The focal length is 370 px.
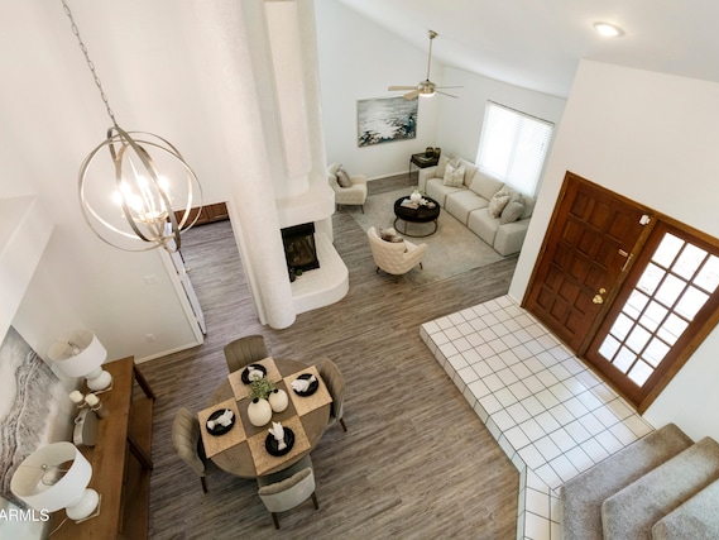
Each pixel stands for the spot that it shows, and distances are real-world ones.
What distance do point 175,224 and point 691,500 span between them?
14.4ft

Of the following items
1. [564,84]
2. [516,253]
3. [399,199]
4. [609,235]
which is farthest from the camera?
[399,199]

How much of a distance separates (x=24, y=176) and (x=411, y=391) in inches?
184

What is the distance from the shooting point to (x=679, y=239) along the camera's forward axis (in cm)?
356

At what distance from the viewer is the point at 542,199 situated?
4808mm

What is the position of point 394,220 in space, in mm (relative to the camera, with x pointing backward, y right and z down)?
(-7947, 753, -1049)

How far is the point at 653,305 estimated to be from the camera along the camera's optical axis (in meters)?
3.91

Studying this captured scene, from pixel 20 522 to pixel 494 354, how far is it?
481 cm

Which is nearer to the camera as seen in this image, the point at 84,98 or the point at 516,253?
the point at 84,98

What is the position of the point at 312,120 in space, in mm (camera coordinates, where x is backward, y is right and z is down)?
(-5674, -708, -2261)

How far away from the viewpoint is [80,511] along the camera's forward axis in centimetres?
294

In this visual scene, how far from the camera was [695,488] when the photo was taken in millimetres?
3206

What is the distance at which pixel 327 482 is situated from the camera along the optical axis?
3.93m

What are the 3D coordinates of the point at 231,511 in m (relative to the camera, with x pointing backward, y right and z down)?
(-3.72, -1.27, 2.40)

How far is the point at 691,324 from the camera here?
354 centimetres

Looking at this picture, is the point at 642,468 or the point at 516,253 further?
the point at 516,253

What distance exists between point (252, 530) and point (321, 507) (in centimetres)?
68

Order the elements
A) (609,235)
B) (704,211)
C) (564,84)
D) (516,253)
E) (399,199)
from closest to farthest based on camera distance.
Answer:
(704,211), (609,235), (564,84), (516,253), (399,199)

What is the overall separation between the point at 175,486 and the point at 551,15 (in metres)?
5.66

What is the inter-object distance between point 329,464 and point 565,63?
520cm

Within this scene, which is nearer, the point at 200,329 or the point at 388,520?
the point at 388,520

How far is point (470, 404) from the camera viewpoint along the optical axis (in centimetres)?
456

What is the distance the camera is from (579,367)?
4758 mm
